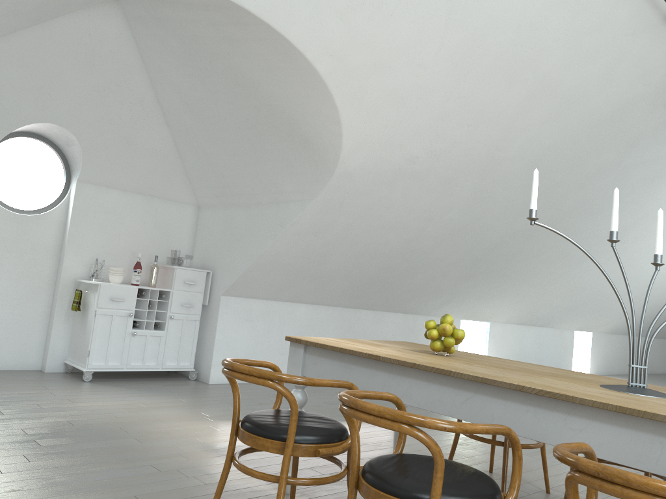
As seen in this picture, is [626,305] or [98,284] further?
[626,305]

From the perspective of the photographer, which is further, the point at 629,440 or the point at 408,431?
the point at 629,440

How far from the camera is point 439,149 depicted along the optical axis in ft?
16.9

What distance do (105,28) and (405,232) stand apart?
11.3 ft

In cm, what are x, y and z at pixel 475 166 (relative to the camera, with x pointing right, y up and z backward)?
(138, 64, -556)

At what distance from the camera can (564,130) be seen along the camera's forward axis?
555 centimetres

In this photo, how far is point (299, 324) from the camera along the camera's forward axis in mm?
6731

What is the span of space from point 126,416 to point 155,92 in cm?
285

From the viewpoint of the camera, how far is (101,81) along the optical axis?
198 inches

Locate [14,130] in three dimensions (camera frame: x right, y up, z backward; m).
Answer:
(-2.79, 0.89, -5.05)

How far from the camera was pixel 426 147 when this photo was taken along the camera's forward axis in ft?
16.6

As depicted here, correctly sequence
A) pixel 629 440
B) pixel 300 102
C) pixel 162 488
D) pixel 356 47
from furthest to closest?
pixel 300 102 > pixel 356 47 > pixel 162 488 > pixel 629 440

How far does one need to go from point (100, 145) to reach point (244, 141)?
1.43 meters

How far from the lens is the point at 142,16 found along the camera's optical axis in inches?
177

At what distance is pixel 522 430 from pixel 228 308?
4.36 metres

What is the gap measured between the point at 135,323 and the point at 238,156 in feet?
6.34

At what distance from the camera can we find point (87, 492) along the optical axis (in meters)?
2.68

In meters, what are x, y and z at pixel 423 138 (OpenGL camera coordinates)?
(0.78, 0.81, -4.94)

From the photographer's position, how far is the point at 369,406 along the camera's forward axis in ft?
5.66

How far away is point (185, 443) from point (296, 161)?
2.52 m

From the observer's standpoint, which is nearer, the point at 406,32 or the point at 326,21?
the point at 326,21

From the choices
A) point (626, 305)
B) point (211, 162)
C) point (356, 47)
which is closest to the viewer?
point (356, 47)

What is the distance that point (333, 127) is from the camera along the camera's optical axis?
14.9 feet
